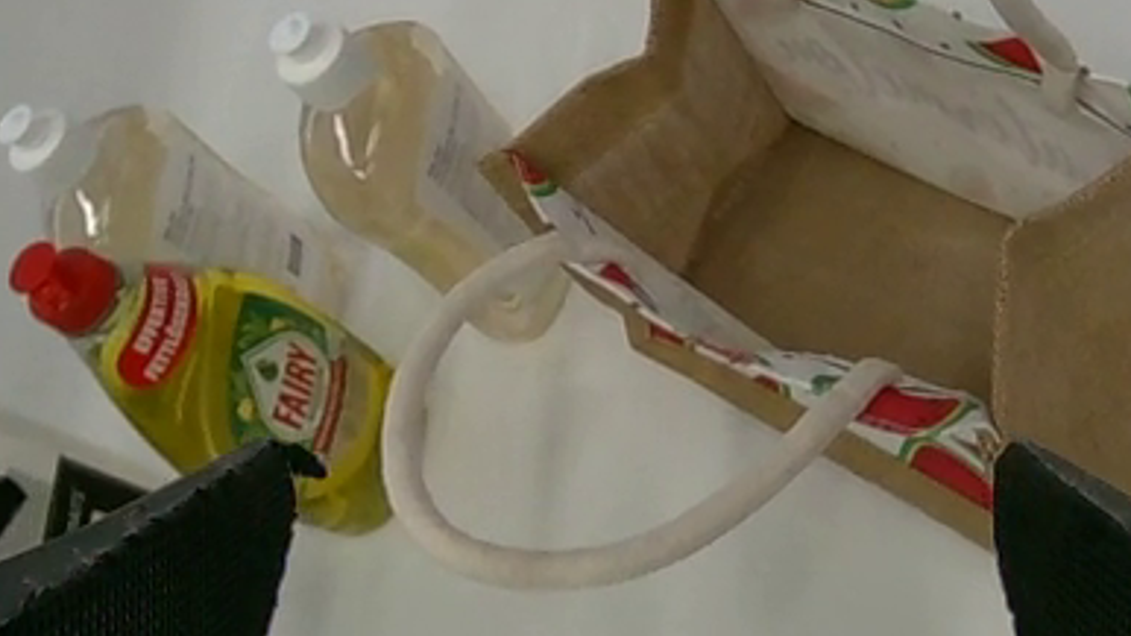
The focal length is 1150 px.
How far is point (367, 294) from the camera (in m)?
0.606
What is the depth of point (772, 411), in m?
0.482
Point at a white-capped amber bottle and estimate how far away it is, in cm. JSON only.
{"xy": [133, 189], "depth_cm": 49.1}
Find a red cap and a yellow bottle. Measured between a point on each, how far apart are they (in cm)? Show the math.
Red cap: at (68, 282), depth ≈ 39.5 cm
Yellow bottle: at (218, 361), depth ≈ 44.2 cm
Gap in the image plane ≈ 4.5 cm
Depth gap = 44.2 − 39.5 = 4.7 cm
Distance = √(gap in the image plane² + depth gap²) = √(4.5² + 4.7²) = 6.5 cm
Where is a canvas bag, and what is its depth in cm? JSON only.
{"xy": [921, 238], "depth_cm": 48.9}
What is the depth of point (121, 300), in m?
0.410
